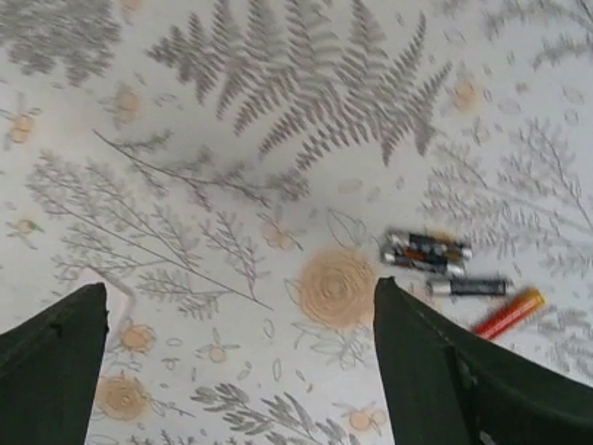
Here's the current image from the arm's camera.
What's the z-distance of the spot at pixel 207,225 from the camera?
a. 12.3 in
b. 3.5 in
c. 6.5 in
a
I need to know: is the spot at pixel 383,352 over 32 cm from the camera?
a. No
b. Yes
a
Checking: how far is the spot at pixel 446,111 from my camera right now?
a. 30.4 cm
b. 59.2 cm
a
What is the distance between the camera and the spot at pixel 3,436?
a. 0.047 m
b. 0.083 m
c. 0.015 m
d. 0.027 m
b
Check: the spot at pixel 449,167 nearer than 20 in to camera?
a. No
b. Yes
b
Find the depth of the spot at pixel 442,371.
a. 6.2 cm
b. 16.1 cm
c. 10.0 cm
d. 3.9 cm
c
